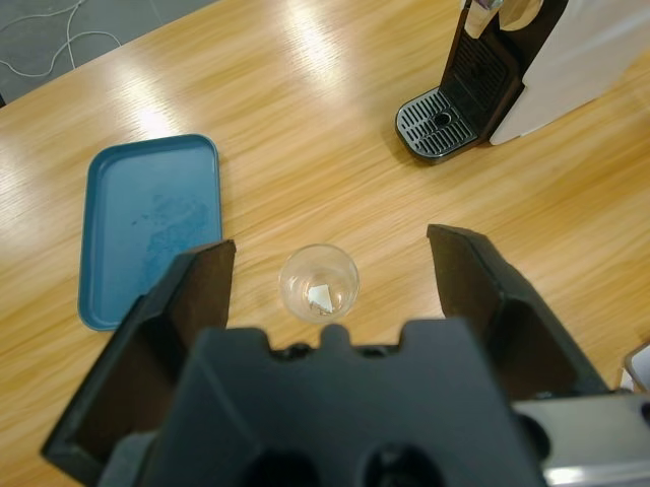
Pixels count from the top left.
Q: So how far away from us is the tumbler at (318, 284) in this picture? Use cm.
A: 34.8 centimetres from the camera.
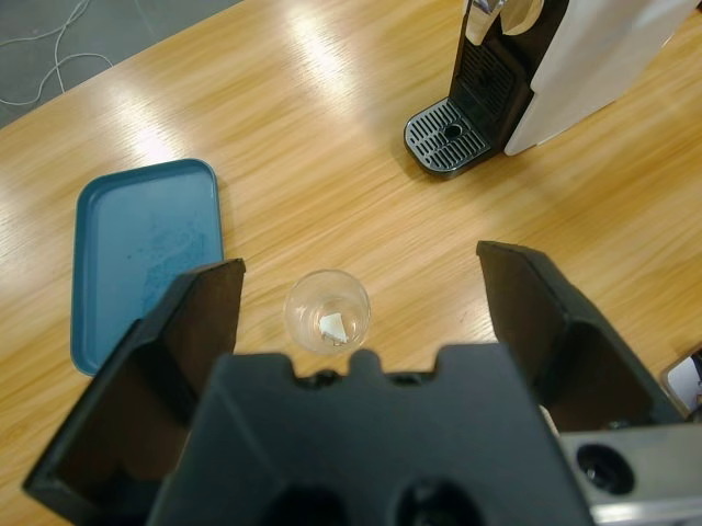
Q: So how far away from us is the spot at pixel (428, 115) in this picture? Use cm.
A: 37.4 centimetres from the camera.
